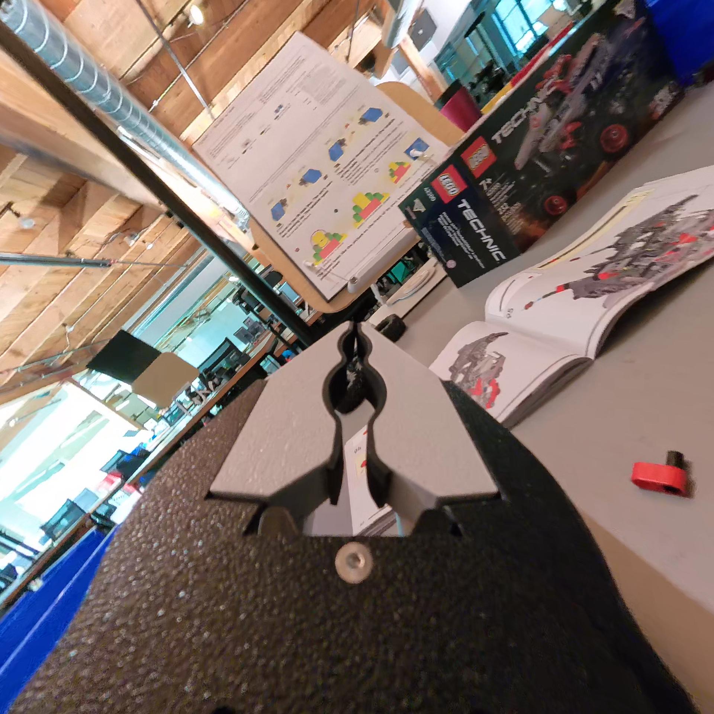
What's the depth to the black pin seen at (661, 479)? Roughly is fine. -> 114 mm.
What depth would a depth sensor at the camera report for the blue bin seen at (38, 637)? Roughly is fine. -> 264 mm.
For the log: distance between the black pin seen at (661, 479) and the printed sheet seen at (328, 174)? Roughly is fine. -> 525 mm.
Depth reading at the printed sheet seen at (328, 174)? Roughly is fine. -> 481 mm.
